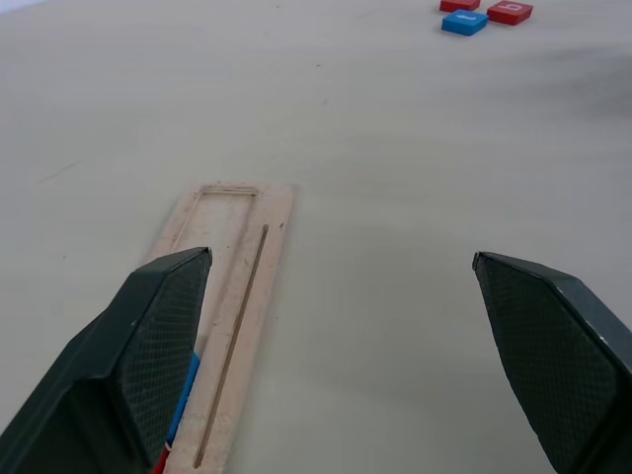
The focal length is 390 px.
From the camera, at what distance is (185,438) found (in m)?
0.114

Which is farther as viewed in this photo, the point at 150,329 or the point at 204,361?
the point at 204,361

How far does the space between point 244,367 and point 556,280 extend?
96mm

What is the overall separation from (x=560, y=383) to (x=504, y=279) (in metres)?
0.026

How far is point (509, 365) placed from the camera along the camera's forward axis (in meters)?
0.085

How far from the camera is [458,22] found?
341 mm

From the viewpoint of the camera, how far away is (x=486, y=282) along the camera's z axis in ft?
0.320

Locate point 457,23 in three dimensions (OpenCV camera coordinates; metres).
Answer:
(0.127, -0.193, 0.341)

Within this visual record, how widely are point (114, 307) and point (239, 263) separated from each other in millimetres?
99

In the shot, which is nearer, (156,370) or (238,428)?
(156,370)

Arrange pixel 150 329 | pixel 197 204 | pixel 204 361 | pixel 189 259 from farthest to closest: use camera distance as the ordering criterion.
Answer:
1. pixel 197 204
2. pixel 204 361
3. pixel 189 259
4. pixel 150 329

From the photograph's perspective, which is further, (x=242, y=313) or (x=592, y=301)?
(x=242, y=313)

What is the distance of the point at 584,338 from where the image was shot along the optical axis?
0.063m

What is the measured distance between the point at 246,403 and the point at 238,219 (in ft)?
0.291

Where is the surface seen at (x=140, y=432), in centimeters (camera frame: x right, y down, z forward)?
(-2.8, 3.1, 6.3)

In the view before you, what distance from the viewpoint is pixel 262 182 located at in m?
0.203

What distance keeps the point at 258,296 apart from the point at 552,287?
0.104m

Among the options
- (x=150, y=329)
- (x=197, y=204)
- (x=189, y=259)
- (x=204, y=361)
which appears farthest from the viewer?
(x=197, y=204)

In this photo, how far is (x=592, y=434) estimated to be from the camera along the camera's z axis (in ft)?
0.200

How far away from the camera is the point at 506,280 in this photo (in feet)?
0.287

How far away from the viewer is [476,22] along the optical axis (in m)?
0.340

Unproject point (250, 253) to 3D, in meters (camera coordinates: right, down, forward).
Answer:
(-0.028, 0.005, 0.168)
